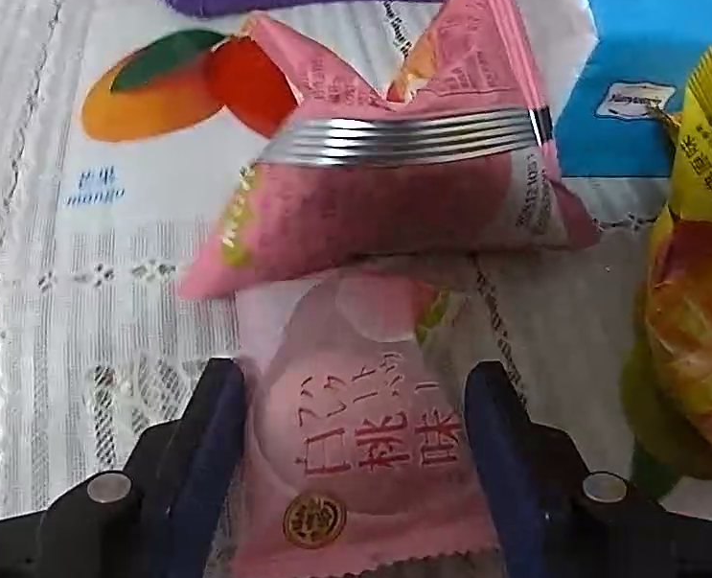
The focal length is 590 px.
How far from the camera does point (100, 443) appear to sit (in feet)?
0.38

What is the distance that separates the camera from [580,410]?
134 millimetres

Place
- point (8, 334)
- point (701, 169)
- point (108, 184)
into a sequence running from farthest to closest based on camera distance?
1. point (108, 184)
2. point (8, 334)
3. point (701, 169)

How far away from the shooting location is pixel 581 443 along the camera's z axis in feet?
0.42

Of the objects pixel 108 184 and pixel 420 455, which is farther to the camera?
pixel 108 184

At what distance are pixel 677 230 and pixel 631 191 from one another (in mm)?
60

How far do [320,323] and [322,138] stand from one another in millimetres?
36

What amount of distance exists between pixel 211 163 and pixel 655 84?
0.12m

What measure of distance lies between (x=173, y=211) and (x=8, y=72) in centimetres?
8.6

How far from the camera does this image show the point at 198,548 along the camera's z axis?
0.07 meters

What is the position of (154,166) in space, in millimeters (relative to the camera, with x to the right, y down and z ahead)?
(-54, -32, 150)

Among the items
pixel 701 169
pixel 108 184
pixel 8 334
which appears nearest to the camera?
pixel 701 169

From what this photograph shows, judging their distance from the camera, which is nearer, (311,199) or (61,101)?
(311,199)

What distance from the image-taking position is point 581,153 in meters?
0.16

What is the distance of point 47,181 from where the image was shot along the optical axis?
0.14m

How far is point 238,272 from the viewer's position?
12.3 centimetres

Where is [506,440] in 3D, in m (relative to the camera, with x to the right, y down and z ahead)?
(0.023, 0.023, 0.086)

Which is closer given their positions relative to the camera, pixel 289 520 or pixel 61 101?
pixel 289 520

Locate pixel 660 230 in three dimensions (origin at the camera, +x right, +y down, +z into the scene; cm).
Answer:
(7.0, -1.2, 12.3)

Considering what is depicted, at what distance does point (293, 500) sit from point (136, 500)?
36 millimetres

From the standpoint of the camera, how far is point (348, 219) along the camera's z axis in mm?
112

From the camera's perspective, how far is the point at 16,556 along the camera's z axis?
0.213 ft

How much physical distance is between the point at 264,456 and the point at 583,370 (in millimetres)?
82
